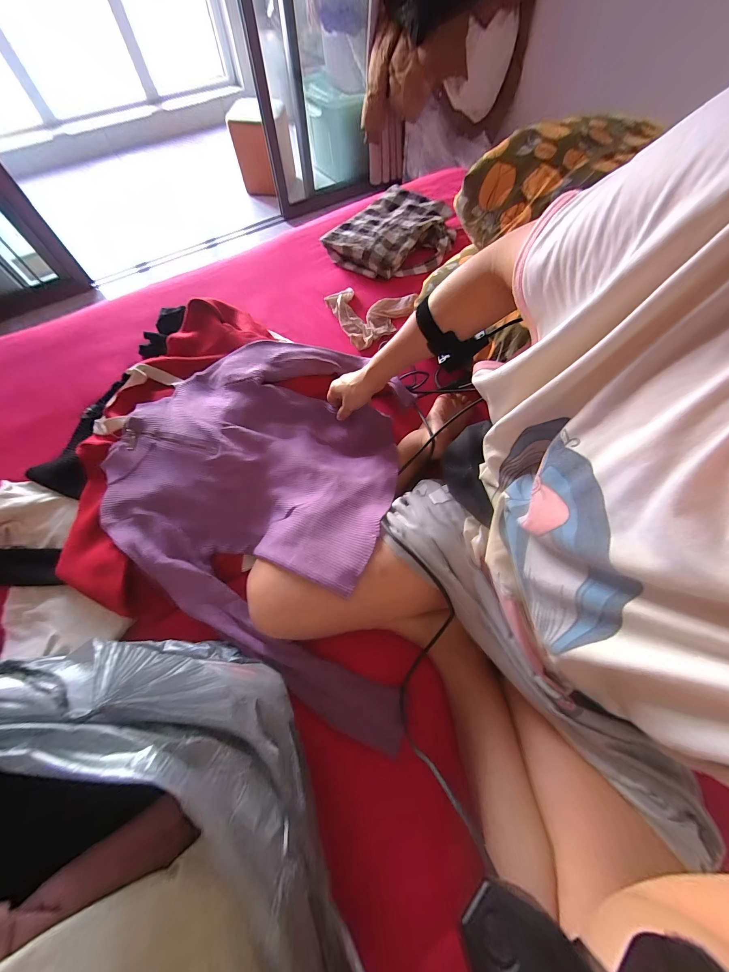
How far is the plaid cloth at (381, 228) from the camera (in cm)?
79.6
